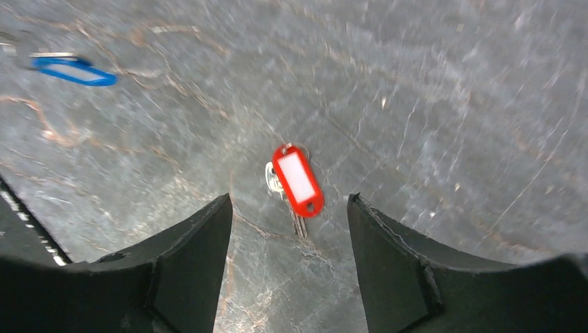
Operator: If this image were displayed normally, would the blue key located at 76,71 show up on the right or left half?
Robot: left
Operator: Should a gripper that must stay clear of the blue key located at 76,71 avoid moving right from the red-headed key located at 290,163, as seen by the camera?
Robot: no
